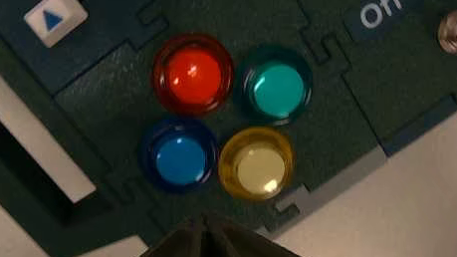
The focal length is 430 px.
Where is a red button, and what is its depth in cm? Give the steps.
Location: (194, 77)
Endpoints: (193, 33), (193, 115)
Size in the image = 115 − 33 = 82 px
Actual size ≈ 3.1 cm
Depth = focal length × actual size / size in the image = 430 × 3.1 / 82 = 16.3 cm
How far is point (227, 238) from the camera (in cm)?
11.1
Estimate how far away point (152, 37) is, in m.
0.17
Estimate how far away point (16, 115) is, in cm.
25.5
